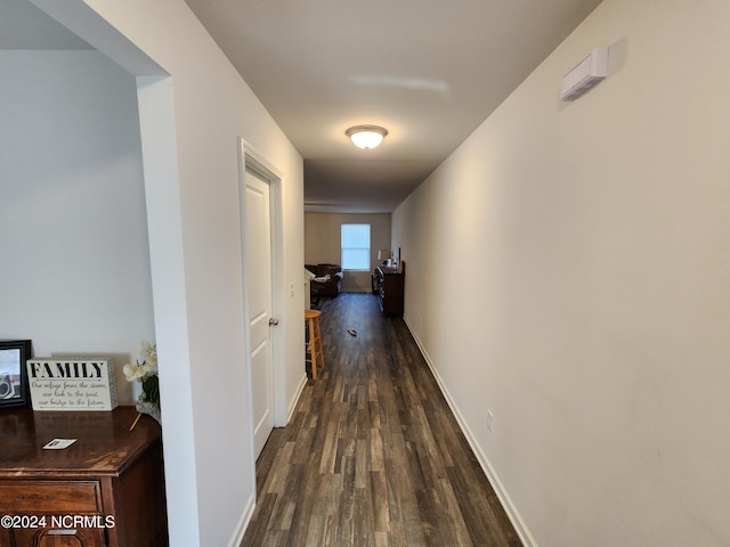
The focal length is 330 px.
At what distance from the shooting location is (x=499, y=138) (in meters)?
2.05

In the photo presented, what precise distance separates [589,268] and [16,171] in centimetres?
232

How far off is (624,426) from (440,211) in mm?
2844

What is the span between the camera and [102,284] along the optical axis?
1.41 metres

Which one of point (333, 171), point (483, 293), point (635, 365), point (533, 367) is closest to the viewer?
point (635, 365)

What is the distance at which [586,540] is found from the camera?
48.2 inches

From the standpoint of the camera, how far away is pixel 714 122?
2.56 ft

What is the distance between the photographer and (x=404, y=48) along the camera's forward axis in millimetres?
1433

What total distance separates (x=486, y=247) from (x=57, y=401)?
2.40m

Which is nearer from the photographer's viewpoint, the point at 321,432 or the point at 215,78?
the point at 215,78

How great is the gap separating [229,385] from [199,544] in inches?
23.5

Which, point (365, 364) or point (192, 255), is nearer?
point (192, 255)

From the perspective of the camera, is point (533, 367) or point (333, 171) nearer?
point (533, 367)

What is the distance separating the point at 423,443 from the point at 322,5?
271 cm

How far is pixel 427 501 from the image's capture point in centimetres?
195

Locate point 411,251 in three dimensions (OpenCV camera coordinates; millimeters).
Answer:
(815, -392, 5773)

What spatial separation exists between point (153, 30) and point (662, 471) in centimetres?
196

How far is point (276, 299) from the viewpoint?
8.64 ft

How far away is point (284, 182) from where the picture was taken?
2.62 meters

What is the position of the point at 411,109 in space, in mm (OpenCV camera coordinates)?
(297, -1052, 2104)

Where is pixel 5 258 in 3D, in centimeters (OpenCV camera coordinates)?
(-152, -6, 138)

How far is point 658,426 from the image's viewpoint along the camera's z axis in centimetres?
92

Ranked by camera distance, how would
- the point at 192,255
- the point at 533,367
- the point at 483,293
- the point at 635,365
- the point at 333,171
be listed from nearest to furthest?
the point at 635,365
the point at 192,255
the point at 533,367
the point at 483,293
the point at 333,171
